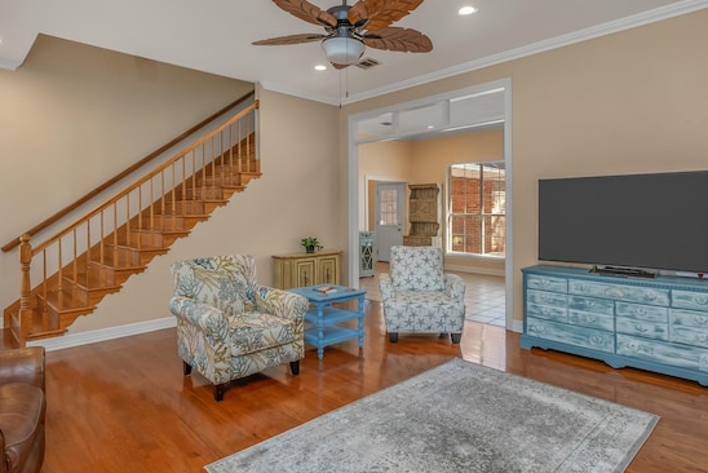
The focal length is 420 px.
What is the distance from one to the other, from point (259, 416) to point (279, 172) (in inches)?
155

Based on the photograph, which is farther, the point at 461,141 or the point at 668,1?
the point at 461,141

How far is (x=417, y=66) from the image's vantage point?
518 cm

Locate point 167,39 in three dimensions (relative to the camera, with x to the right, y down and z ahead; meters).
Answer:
(-1.89, -2.00, 4.18)

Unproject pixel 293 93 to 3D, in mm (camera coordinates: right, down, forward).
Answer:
(-896, -2114, 6197)

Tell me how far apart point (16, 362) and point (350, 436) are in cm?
189

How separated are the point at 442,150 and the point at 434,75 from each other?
4.55m

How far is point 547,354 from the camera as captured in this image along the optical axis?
413 centimetres

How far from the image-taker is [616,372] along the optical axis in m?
3.69

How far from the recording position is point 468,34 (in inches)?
166

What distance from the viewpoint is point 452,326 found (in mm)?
4442

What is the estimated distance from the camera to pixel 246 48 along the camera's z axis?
4.49 metres

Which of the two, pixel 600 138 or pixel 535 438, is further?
pixel 600 138

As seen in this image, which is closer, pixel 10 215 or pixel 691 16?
pixel 691 16

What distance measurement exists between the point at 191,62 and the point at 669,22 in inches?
189

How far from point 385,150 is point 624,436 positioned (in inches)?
315

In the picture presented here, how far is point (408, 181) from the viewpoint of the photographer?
34.2ft

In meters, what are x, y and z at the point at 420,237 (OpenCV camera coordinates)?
(1.55, 0.01, 10.03)

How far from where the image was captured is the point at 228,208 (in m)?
5.55

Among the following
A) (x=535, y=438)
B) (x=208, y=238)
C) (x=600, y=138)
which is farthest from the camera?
(x=208, y=238)

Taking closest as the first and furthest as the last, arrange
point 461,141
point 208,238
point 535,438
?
point 535,438 < point 208,238 < point 461,141

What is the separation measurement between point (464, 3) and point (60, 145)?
4946 millimetres

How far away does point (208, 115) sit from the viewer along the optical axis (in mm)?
6449
